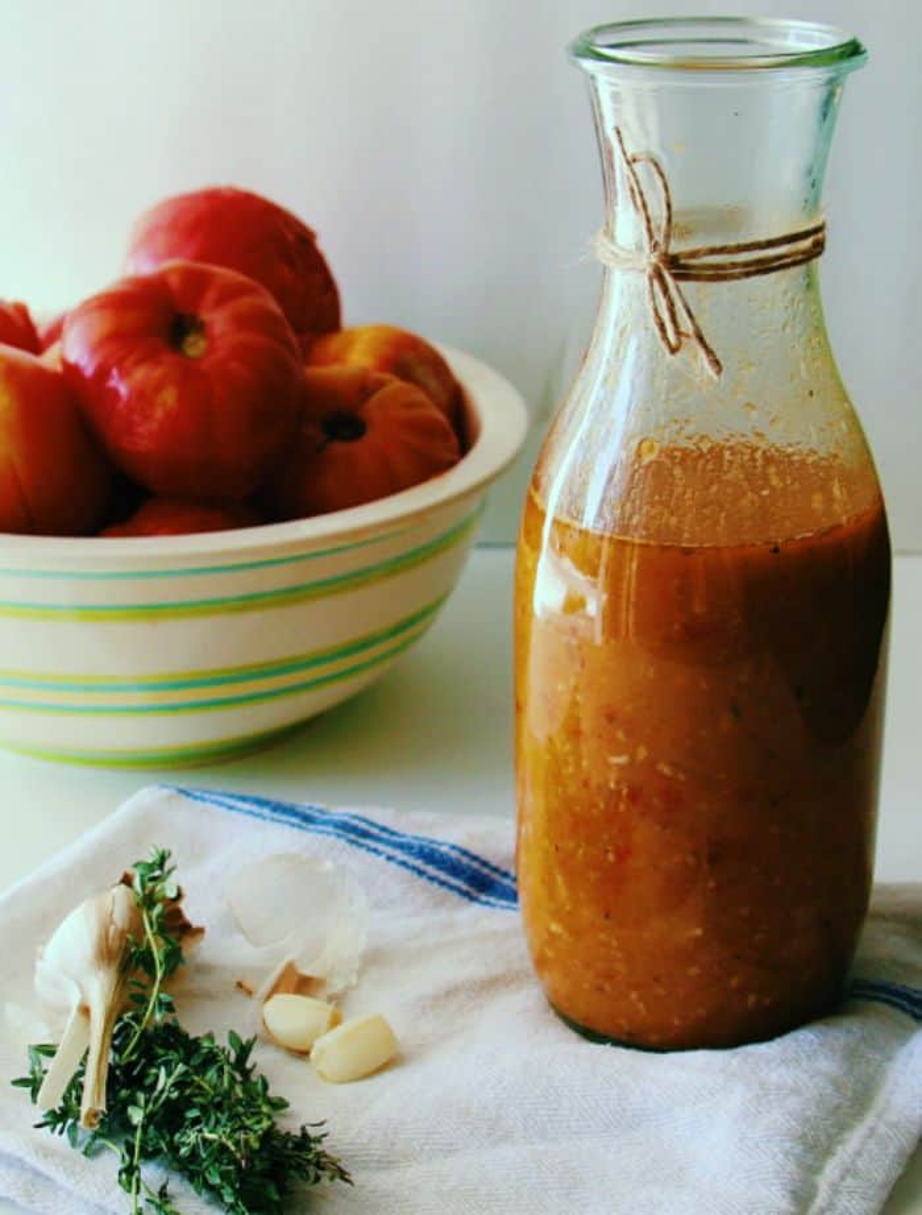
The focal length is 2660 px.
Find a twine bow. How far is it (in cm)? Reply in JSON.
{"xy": [693, 261], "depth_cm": 62.6}
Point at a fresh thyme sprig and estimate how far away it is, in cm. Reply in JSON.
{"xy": [185, 1090], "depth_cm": 64.4}
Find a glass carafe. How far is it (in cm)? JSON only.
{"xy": [706, 564], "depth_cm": 63.3}
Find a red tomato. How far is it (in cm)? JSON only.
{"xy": [186, 378], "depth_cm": 79.4}
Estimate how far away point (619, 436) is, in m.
0.649
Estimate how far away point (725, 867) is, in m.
0.663
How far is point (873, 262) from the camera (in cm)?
97.7
